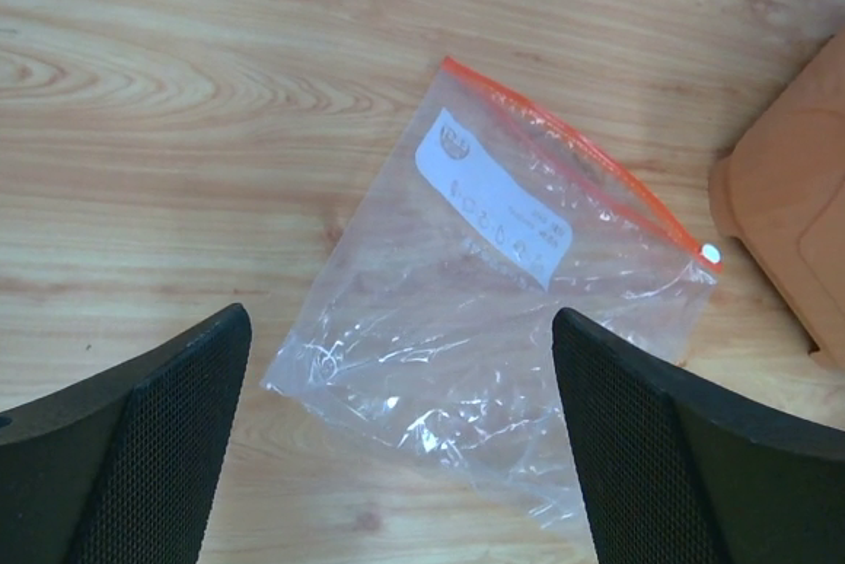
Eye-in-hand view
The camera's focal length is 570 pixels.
[request] How far does the thin red-orange zip strip at (584, 145) sit from the gripper fingertips? Answer in a sentence.
[reply] I estimate 33.9 centimeters.
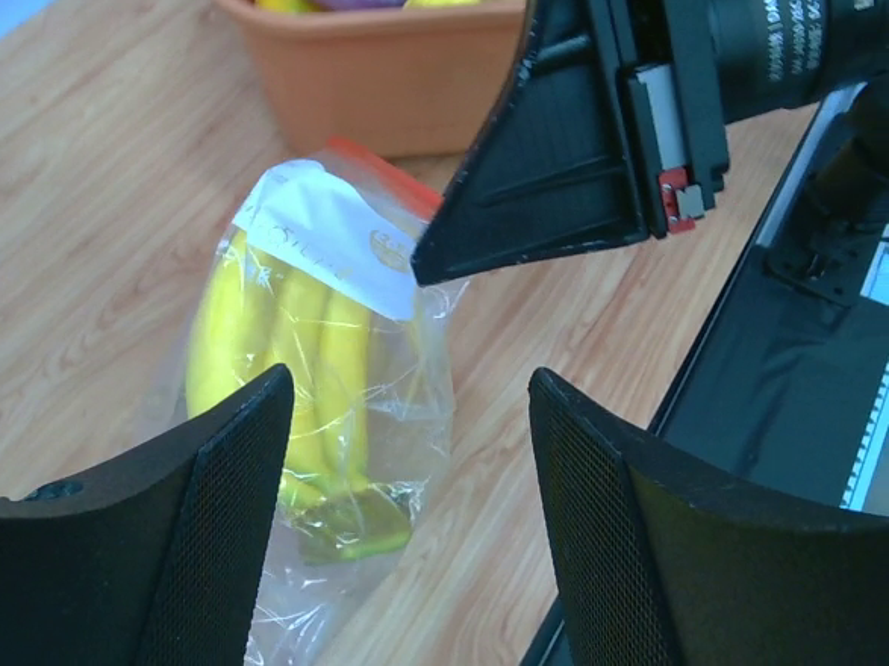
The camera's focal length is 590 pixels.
[request] How far does the orange bin at (399, 82) sit from the gripper fingertips? Answer in a sentence.
[reply] I estimate 30.9 centimeters.
